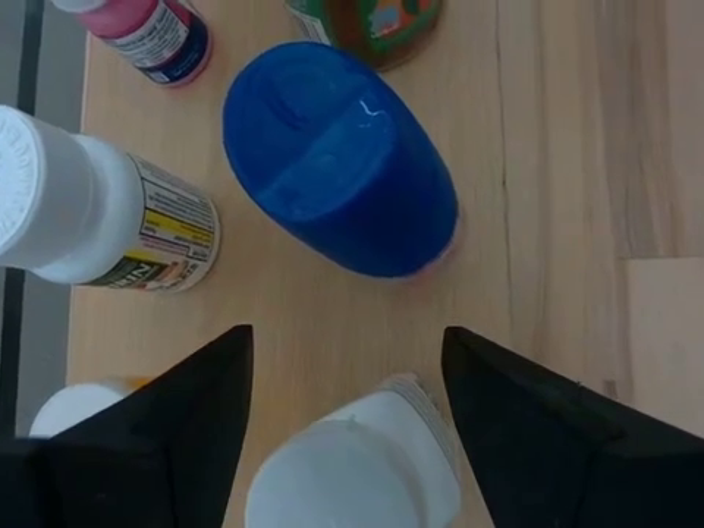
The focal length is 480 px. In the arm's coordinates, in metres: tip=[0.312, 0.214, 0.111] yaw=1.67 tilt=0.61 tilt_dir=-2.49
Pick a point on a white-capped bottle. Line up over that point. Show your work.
White-capped bottle: at (348, 473)
Going straight down, the gripper lands at: (412, 348)
Offset right in the image ~ -0.002 m
Offset up in the image ~ -0.026 m
Image right, in the arm's axes = (cos(yaw), sin(yaw)) = (cos(1.67), sin(1.67)) = (-0.099, 0.995)
Image up, in the arm's axes = (-sin(yaw), cos(yaw)) = (-0.995, -0.099)
Move = offset right * image right + offset up * image up = -0.002 * (-0.099, 0.995) + (-0.026) * (-0.995, -0.099) = (0.026, 0.001) m
New position = tip + move = (0.312, 0.214) + (0.026, 0.001) = (0.338, 0.215) m
Length of the move = sqrt(0.026**2 + 0.001**2) = 0.026 m
Lined up before the move (within 0.02 m)? 0.026 >= 0.02, so no
